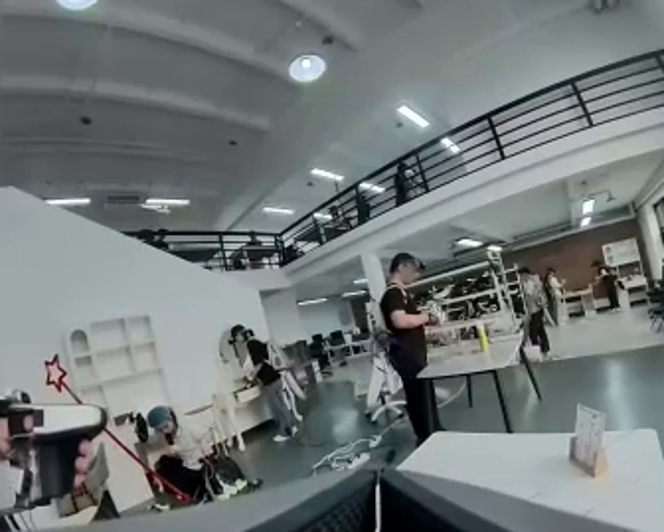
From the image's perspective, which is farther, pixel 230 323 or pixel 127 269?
pixel 230 323

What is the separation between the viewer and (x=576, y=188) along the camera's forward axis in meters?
3.93

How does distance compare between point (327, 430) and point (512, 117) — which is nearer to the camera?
point (327, 430)

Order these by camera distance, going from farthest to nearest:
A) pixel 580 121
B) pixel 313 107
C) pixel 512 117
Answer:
pixel 313 107
pixel 512 117
pixel 580 121

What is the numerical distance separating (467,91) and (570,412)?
458.8cm

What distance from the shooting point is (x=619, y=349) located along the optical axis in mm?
2617

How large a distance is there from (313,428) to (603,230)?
633.0 cm

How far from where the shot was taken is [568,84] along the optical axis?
117.61 inches

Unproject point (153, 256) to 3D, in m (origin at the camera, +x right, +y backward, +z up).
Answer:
(-2.326, -3.772, 0.194)

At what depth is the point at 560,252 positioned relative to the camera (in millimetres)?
4922

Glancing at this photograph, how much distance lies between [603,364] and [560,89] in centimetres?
358.6

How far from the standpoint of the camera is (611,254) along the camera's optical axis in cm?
430.7

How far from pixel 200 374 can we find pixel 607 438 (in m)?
4.09

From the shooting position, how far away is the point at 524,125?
3450mm

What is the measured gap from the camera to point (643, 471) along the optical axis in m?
0.31

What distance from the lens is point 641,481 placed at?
0.960 ft

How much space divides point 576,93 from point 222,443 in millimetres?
6397

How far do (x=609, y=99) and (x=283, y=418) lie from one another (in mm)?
5749

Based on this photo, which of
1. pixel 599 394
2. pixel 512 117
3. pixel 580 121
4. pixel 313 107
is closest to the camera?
pixel 599 394

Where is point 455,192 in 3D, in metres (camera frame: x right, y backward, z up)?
(1.673, -3.965, 1.067)

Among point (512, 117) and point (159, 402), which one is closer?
point (159, 402)

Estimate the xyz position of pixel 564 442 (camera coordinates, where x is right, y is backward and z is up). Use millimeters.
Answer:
(608, -548, -447)

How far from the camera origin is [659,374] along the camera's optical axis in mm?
1642
